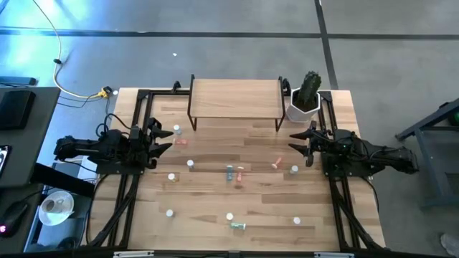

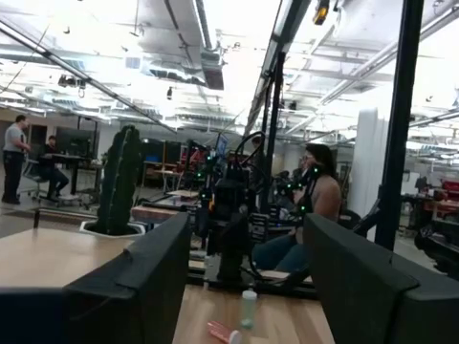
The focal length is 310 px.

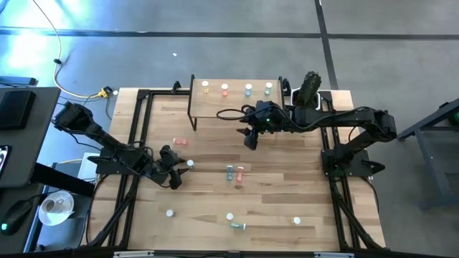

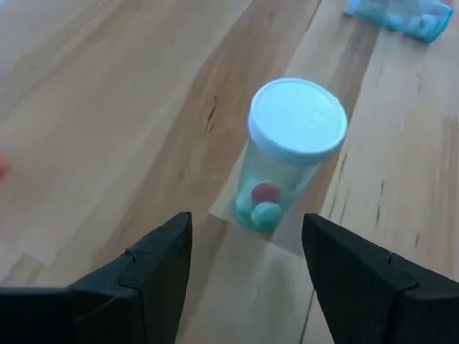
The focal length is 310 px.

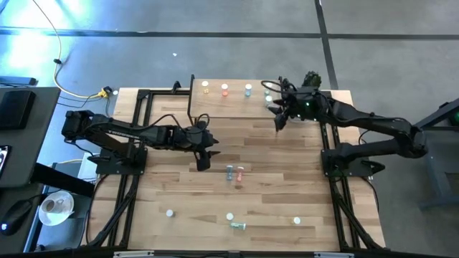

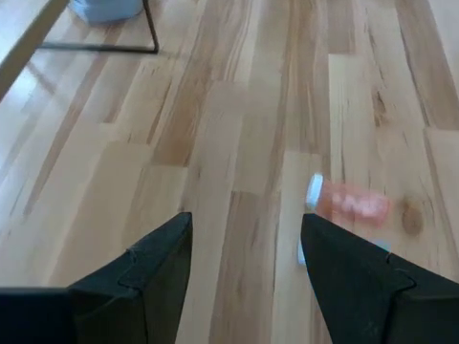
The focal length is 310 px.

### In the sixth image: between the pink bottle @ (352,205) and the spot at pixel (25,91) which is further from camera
I think the spot at pixel (25,91).

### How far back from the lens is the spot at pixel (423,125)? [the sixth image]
Maybe 1.0ft.

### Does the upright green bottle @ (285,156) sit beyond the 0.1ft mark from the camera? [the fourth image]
Yes.

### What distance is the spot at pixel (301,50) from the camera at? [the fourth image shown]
The camera is 0.6ft from the spot at pixel (301,50).

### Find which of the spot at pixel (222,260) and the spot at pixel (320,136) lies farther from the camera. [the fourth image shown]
It would be the spot at pixel (222,260).

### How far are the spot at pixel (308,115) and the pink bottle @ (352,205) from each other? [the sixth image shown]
Roughly 0.3ft.

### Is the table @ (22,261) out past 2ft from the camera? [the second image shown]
No.

